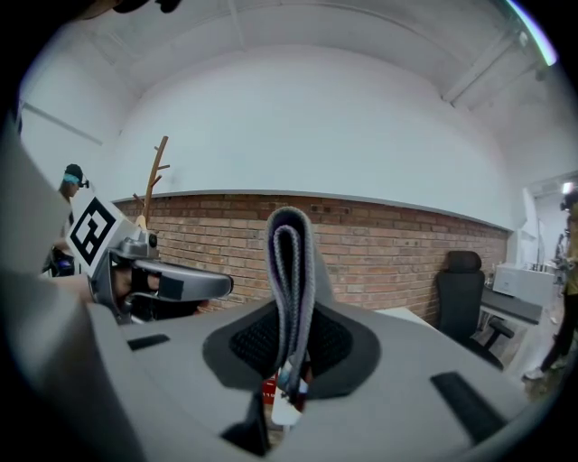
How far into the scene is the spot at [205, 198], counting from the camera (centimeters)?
About 83.7 centimeters from the camera.
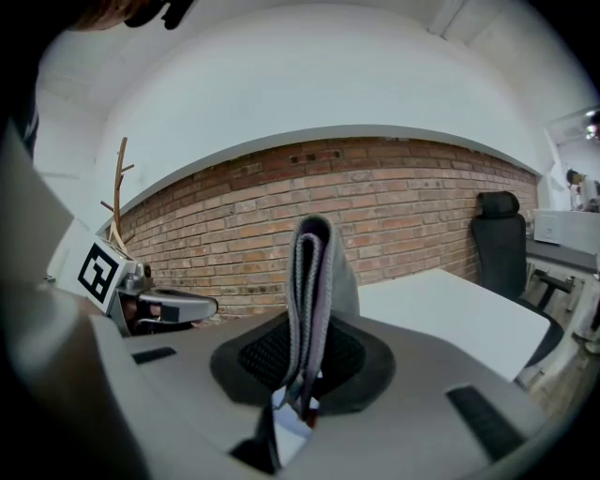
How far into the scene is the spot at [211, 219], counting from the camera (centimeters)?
About 66.6 centimeters from the camera.
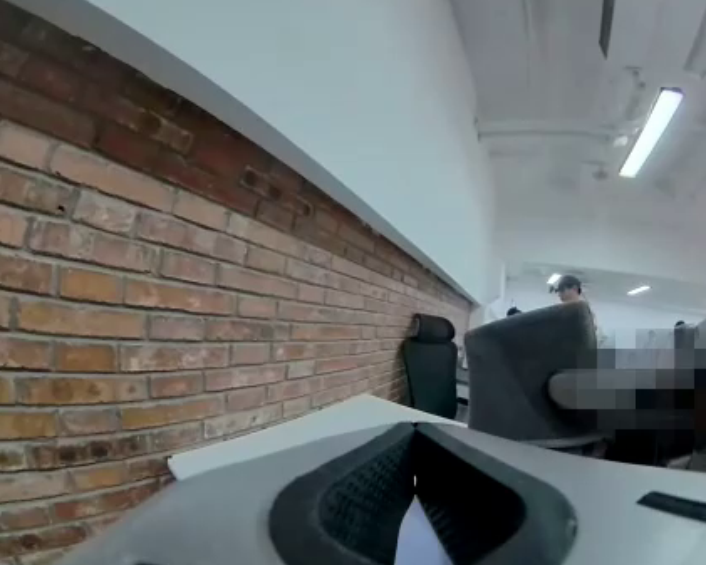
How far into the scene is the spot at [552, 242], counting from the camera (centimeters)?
About 274.4 centimeters from the camera.
